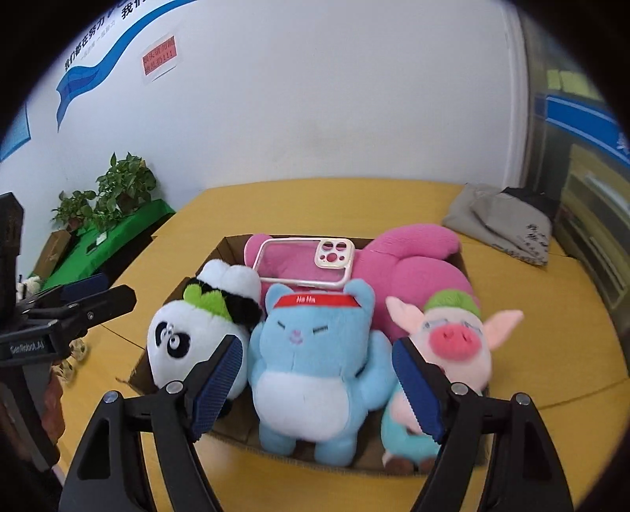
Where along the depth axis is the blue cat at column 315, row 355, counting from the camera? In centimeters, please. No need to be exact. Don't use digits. twenty-one centimetres
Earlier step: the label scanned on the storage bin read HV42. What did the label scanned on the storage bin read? The label on the storage bin read HV42.
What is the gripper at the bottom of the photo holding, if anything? It does not appear to be holding anything; its jaws are open in front of the toys.
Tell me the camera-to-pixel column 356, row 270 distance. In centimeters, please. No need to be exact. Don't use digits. thirty-one centimetres
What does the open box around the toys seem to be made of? It seems to be made of brown cardboard.
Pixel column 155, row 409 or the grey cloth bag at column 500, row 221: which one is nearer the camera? pixel column 155, row 409
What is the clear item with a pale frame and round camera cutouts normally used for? Protecting a phone
